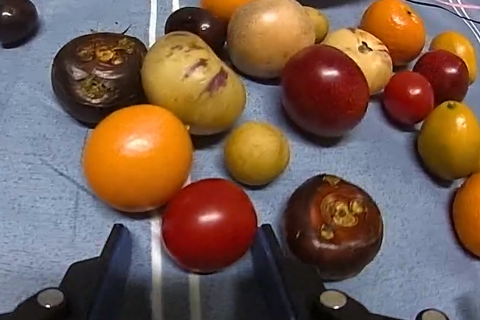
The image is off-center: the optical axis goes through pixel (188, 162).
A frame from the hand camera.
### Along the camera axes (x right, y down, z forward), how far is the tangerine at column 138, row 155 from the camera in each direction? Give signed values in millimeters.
(-16, 4, 109)

